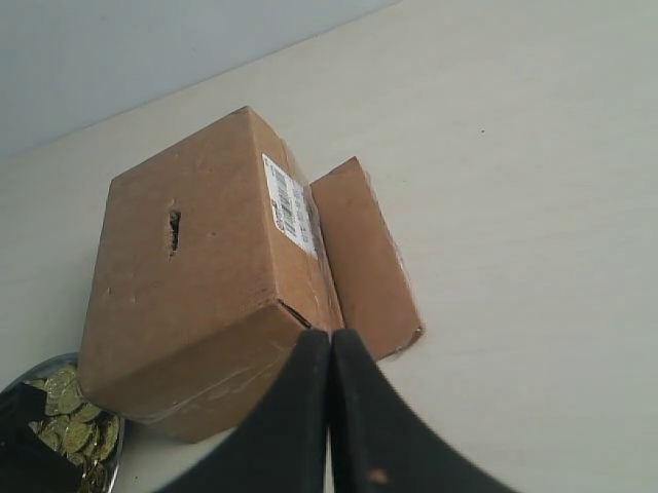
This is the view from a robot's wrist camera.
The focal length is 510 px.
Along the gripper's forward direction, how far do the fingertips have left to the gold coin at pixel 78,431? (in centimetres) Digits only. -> 22
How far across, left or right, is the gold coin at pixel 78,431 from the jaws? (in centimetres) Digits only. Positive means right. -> -19
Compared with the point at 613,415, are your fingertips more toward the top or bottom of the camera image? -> top
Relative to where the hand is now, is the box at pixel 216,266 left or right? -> left
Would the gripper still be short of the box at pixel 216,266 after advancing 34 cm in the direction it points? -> no
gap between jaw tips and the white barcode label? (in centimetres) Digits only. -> 23
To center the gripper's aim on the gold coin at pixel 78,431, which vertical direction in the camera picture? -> down
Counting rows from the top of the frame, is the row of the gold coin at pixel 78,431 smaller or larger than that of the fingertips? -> larger
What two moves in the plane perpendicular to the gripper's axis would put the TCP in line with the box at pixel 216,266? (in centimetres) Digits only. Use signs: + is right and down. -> [-6, 5]
